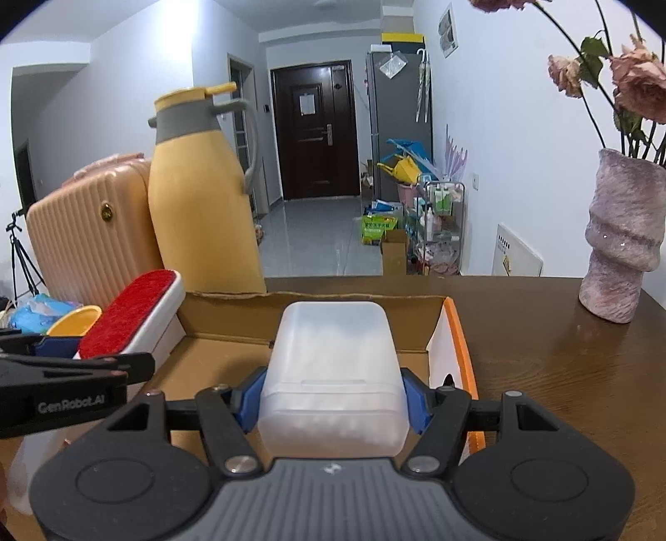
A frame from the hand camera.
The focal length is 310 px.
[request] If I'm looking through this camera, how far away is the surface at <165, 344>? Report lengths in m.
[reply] 0.335m
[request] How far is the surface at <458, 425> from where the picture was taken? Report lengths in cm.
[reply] 7.1cm
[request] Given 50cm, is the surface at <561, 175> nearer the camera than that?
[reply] no
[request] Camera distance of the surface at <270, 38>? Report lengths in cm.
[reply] 305.7cm
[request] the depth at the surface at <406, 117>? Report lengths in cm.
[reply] 235.9cm
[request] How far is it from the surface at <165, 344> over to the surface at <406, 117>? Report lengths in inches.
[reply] 109.0in
